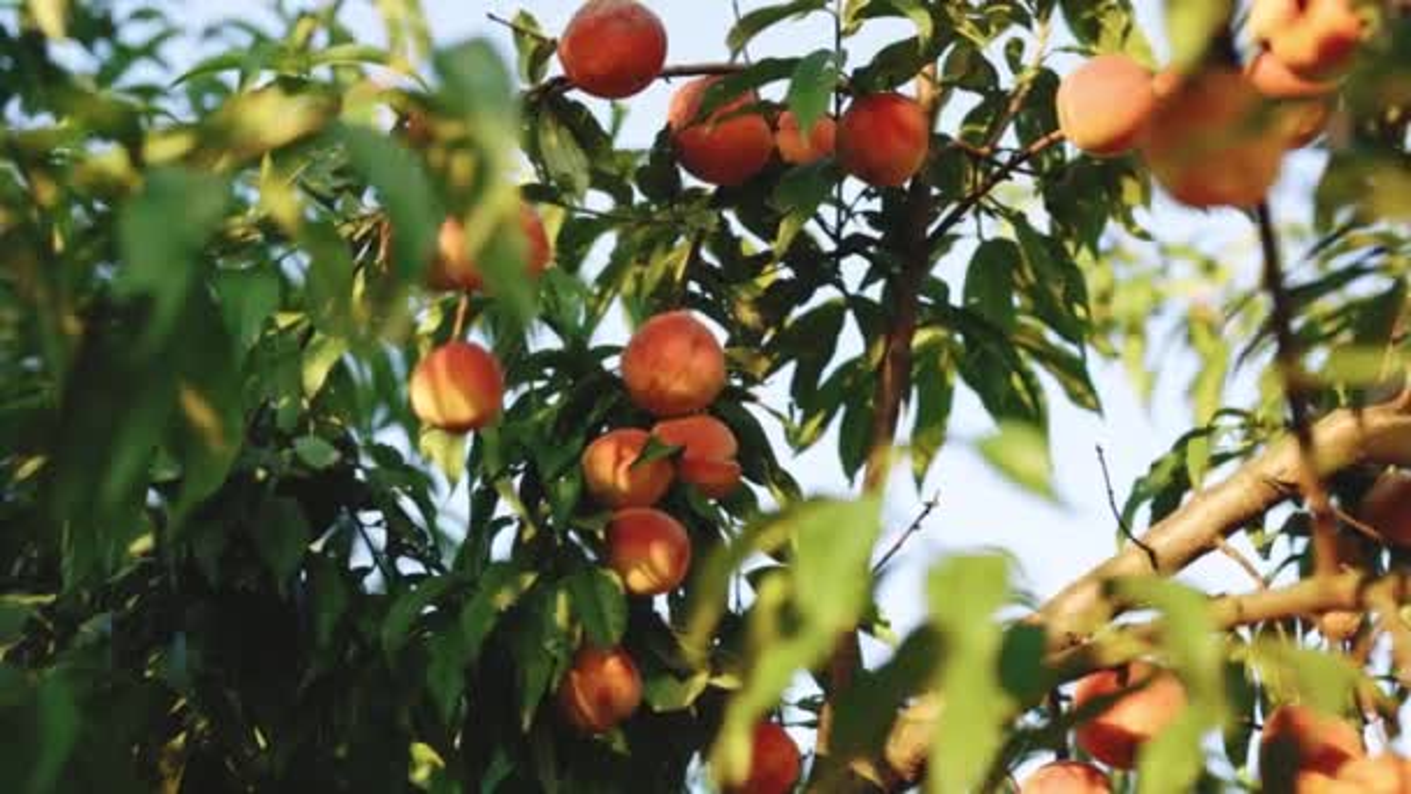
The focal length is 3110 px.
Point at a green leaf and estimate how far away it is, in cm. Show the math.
Position in the image: (168, 244)
Edges: (145, 351), (184, 170)
Apparent size = sqrt((184 - 145)**2 + (351 - 170)**2) = 185 px
Actual size ~ 8.1 cm
Depth = focal length * actual size / apparent size = 3110 * 8.1 / 185 = 136.2 cm
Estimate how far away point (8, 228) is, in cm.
156.4
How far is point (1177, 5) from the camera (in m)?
1.410
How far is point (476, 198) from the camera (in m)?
1.442
